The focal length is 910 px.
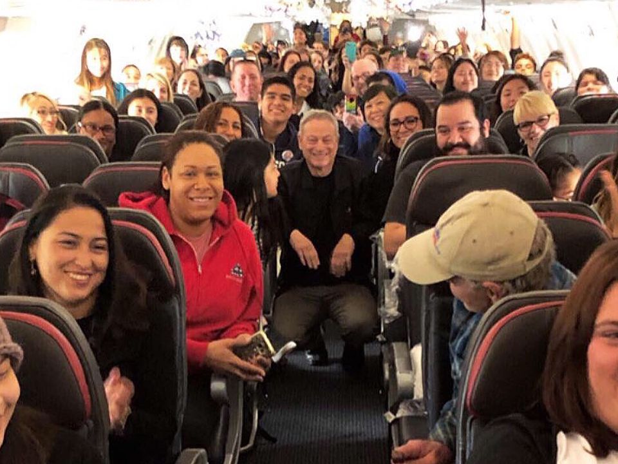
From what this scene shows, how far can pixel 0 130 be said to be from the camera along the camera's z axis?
229 inches

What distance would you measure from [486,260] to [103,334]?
117 cm

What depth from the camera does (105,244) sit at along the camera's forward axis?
2.74 metres

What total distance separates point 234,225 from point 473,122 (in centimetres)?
167

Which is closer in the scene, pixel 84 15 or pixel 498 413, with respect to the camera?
pixel 498 413

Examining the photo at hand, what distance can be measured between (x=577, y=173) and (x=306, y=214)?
1575 mm

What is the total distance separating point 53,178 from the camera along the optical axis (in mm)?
4895

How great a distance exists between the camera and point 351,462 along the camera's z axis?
4.36m

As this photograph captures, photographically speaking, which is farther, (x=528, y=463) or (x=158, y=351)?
(x=158, y=351)

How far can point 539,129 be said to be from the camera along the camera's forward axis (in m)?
5.74

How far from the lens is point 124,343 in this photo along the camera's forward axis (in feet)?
9.22

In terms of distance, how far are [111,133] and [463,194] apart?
9.89 feet

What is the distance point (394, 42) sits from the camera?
29.1 metres

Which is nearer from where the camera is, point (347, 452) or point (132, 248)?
point (132, 248)

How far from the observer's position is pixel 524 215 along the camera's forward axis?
2.44 m

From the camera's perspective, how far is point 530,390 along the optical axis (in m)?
2.02

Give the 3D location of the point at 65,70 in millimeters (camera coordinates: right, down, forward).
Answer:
(-3669, -2435, 13730)

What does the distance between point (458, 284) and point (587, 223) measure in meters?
0.75

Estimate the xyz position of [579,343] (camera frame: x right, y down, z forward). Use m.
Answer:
(0.55, 0.22, 1.83)

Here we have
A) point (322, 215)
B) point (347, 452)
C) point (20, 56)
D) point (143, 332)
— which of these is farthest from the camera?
point (20, 56)

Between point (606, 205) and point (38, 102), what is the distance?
4.45m

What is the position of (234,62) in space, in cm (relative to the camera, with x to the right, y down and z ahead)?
(-73, -167, 895)

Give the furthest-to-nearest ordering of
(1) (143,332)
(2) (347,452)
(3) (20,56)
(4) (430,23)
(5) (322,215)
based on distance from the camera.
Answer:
(4) (430,23), (3) (20,56), (5) (322,215), (2) (347,452), (1) (143,332)
